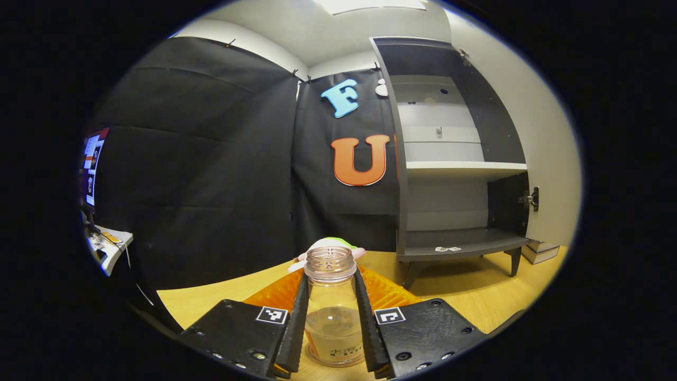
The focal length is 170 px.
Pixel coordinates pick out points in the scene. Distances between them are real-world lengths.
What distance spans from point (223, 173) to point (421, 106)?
92.5cm

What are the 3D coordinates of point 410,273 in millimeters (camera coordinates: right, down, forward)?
(163, 203, 307)

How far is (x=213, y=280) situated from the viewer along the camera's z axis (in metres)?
0.56

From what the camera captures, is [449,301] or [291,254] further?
[291,254]

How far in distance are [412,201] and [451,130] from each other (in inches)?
13.89

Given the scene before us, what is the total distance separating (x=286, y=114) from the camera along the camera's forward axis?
88.7 cm

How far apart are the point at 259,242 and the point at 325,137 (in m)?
0.73

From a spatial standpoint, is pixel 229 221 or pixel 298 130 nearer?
pixel 229 221

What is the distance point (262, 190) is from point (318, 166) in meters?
0.33

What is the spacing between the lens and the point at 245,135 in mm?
721

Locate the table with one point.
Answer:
(475,297)

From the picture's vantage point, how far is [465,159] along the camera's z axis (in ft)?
1.57

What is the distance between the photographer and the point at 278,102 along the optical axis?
2.771 ft

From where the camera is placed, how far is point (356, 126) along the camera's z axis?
857 millimetres

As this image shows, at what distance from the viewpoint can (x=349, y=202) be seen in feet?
2.67

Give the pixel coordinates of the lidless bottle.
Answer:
[331,312]

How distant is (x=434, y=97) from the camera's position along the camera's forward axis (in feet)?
1.70

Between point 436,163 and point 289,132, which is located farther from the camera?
point 289,132

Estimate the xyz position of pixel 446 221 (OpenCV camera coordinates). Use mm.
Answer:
(373, 116, 480)
